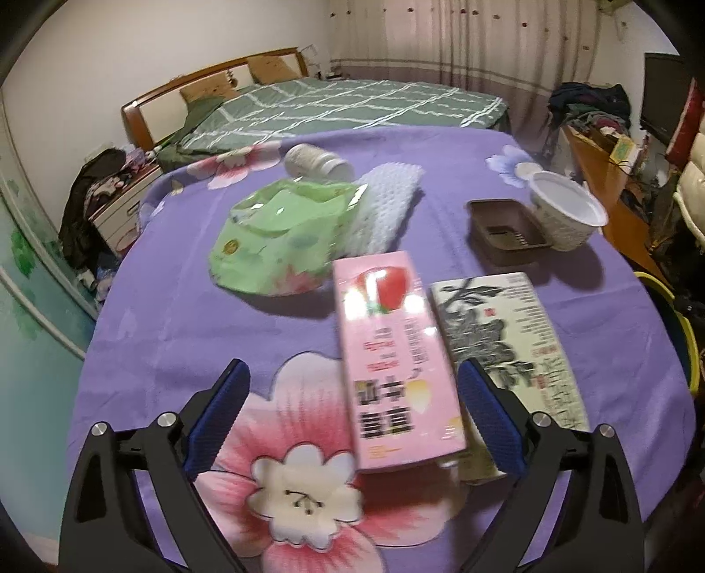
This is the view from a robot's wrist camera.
In a left-to-right mirrored copy of this picture, which half holds the part of the white paper bowl seen at (576, 210): left or right?
A) left B) right
A) left
If this photo were flipped vertically, which side would the white paper bowl seen at (576, 210) be on, right or left?
A) left B) right
B) right
